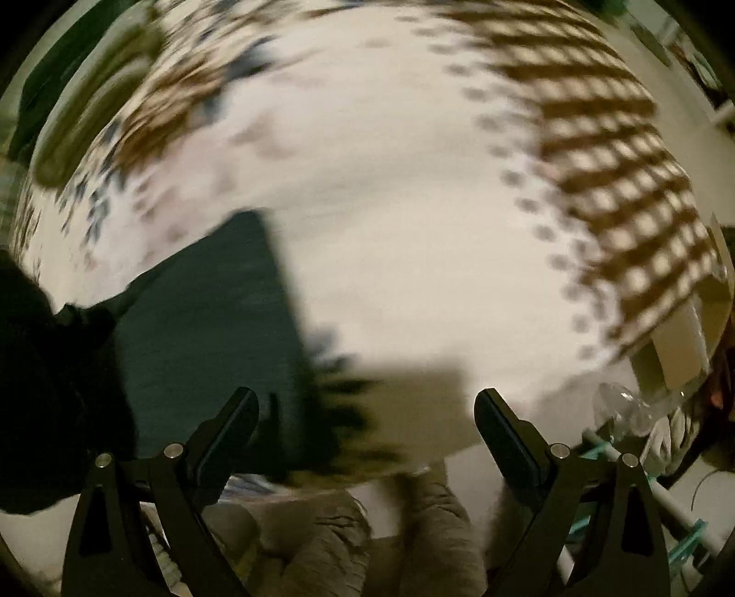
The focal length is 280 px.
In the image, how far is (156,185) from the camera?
0.163m

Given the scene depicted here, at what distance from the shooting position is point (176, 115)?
0.155m

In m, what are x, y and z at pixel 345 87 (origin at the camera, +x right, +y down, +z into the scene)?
(-0.012, -0.141, 0.136)

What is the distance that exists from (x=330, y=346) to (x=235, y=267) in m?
0.079

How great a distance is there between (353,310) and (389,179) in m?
0.078

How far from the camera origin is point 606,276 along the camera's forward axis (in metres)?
0.131

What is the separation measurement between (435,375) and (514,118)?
16.9 cm

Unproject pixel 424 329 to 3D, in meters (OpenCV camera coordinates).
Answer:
(0.033, 0.009, 0.153)

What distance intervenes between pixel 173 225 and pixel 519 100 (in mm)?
257

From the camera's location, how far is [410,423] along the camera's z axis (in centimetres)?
15.8

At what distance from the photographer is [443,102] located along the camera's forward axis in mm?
132

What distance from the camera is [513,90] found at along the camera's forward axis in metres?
0.123

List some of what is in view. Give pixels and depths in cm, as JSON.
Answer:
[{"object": "white floral blanket", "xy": [414, 207], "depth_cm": 14.8}, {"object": "jeans", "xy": [207, 322], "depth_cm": 17.1}]

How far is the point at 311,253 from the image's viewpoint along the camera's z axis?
161mm

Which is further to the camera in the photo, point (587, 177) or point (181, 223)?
point (181, 223)

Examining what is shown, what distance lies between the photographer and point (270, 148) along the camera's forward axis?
0.486 ft
